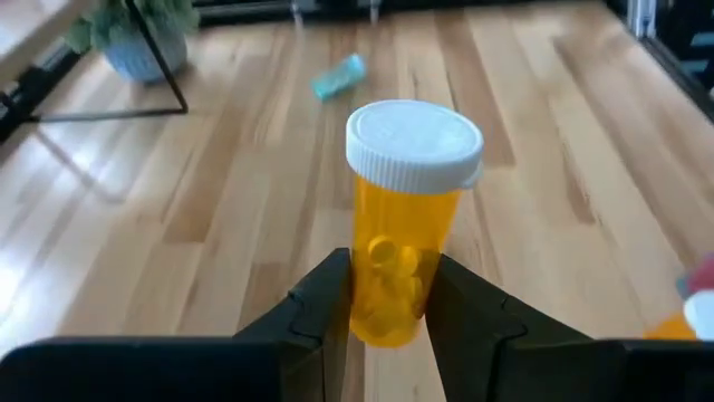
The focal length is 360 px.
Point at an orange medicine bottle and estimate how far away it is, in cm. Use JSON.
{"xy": [398, 251], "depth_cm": 8.1}
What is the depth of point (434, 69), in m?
0.419
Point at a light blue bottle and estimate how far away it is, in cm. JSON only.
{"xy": [338, 76], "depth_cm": 40.4}
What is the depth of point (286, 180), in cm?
33.1
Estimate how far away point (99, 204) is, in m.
0.332
